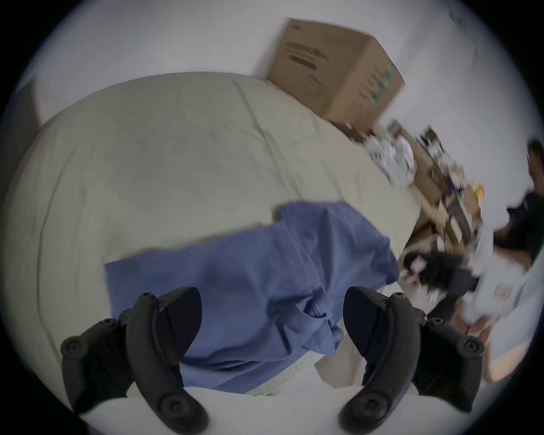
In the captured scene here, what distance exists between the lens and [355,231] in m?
0.234

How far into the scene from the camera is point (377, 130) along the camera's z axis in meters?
0.912

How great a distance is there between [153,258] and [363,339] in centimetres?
20.4

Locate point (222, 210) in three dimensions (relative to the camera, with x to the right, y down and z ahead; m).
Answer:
(-0.069, -0.011, 0.217)

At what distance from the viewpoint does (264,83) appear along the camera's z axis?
68.0 centimetres

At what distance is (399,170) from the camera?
56.7 centimetres

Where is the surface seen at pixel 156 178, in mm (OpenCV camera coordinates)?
(-177, -61, 201)

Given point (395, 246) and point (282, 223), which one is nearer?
point (282, 223)

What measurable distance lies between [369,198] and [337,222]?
237mm

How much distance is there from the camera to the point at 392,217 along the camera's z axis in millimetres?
403

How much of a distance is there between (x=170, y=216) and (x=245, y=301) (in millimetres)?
142

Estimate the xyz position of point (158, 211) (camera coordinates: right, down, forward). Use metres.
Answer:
(-0.151, -0.009, 0.180)

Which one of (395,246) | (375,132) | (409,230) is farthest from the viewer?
(375,132)

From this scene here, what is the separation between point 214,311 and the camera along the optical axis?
0.139m

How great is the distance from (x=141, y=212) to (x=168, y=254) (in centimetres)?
7.6

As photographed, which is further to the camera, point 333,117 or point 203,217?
point 333,117

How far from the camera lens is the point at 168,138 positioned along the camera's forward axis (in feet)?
0.816

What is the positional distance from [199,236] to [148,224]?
71mm

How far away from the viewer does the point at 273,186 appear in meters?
0.273

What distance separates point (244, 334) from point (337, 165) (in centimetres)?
43.3

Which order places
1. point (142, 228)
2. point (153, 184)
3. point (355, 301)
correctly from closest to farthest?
point (355, 301)
point (142, 228)
point (153, 184)

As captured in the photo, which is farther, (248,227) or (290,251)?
(248,227)

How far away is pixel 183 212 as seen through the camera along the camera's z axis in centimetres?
19.4
